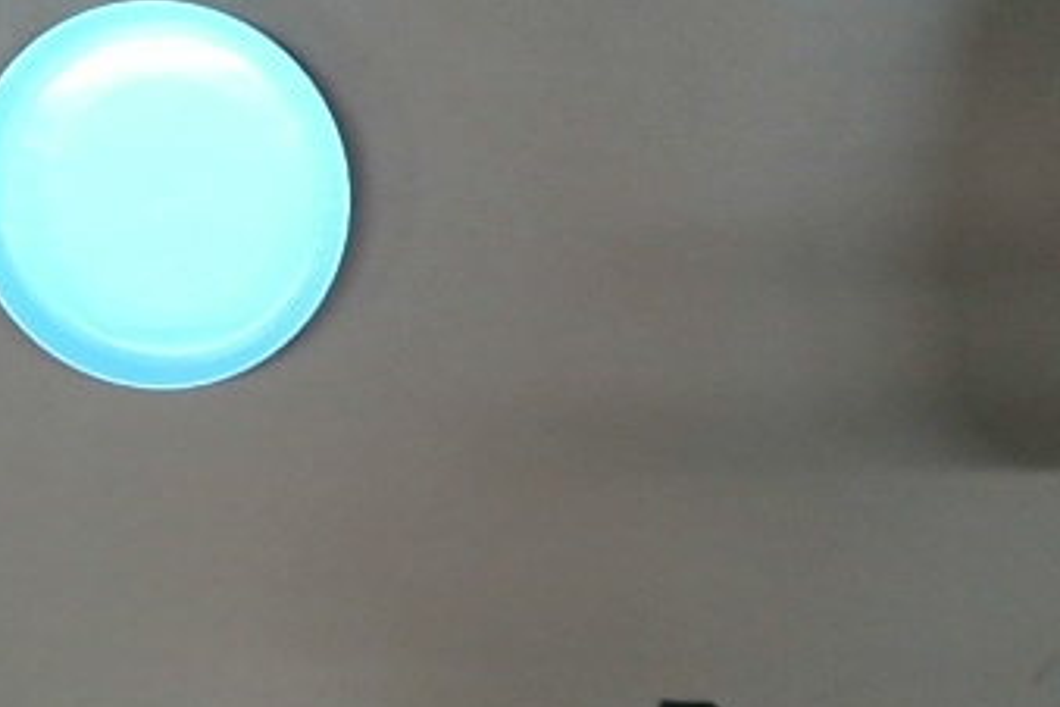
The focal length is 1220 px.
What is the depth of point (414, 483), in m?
0.612
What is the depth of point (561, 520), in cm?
61.2
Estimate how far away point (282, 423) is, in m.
0.610
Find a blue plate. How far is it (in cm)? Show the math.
Position in the image: (157, 164)
Endpoints: (157, 1), (157, 386)
Apparent span = 386 - 1 = 385 px
True span ≈ 18.4 cm
Distance from the camera = focal length * true span / apparent span = 1220 * 18.4 / 385 = 58.3 cm
